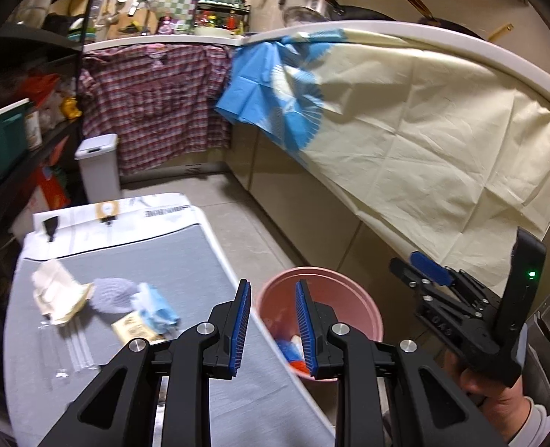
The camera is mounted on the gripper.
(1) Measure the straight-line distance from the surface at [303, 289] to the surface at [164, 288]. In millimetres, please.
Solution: approximately 295 millimetres
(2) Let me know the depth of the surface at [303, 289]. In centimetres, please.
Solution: approximately 10.8 centimetres
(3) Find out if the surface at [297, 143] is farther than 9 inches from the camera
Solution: yes
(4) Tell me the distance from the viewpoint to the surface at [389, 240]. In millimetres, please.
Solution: approximately 390 millimetres
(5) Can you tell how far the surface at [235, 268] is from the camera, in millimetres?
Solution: approximately 805 millimetres
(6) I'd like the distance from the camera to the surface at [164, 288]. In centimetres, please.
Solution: approximately 32.1 centimetres
